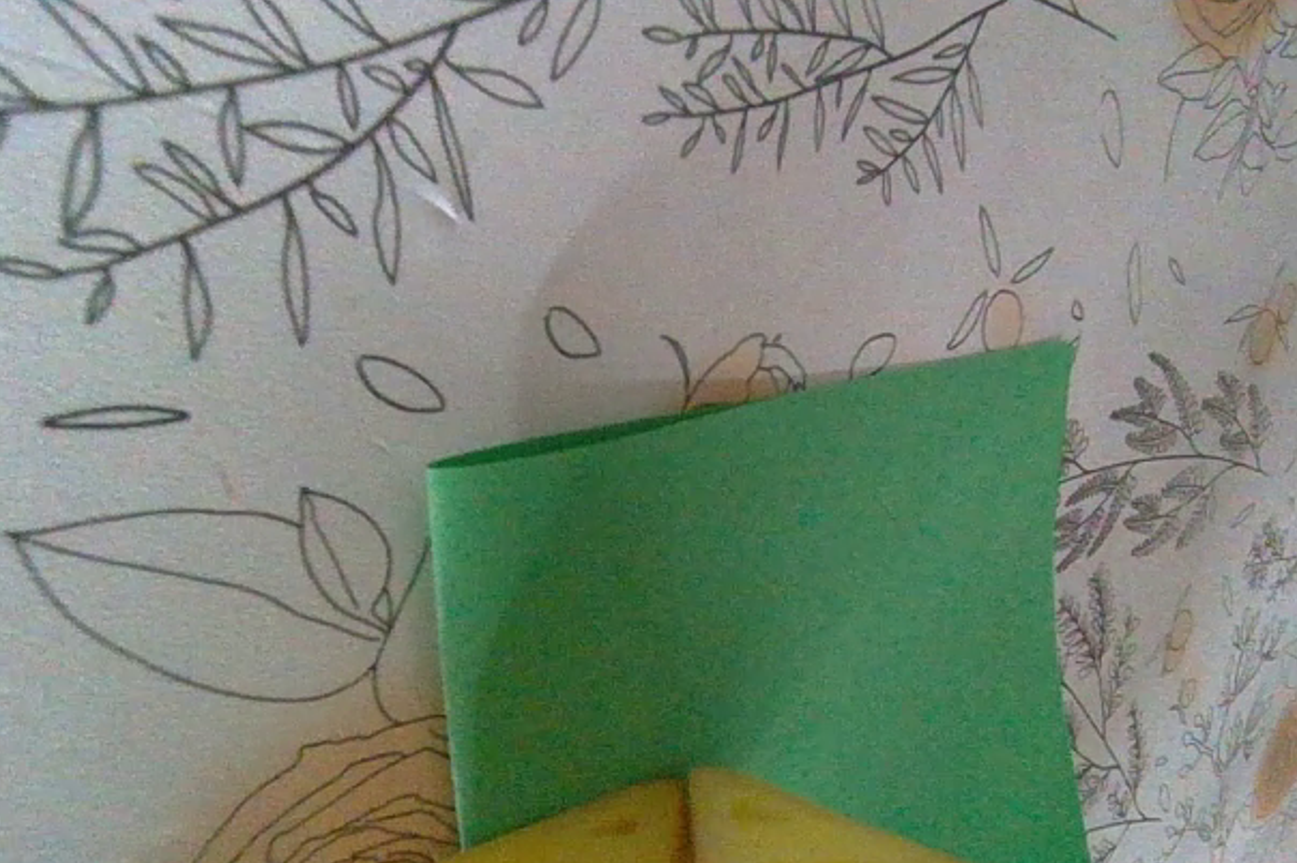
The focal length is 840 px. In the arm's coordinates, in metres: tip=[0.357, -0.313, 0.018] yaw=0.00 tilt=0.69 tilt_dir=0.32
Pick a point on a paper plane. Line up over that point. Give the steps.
Paper plane: pixel (769, 572)
Where the gripper would land: (681, 809)
Offset right in the image ≈ 0.011 m
Offset up in the image ≈ 0.027 m
Image right, in the arm's axes = (cos(yaw), sin(yaw)) = (cos(0.00), sin(0.00)) = (1.000, 0.000)
Image up, in the arm's axes = (-sin(yaw), cos(yaw)) = (0.000, 1.000)
Move = offset right * image right + offset up * image up = 0.011 * (1.000, 0.000) + 0.027 * (0.000, 1.000) = (0.011, 0.027) m
Goal = tip + move = (0.357, -0.313) + (0.011, 0.027) = (0.368, -0.286) m
Length of the move = sqrt(0.011^2 + 0.027^2) = 0.029 m
Lined up before the move (within 0.02 m)? 0.029 >= 0.02, so no
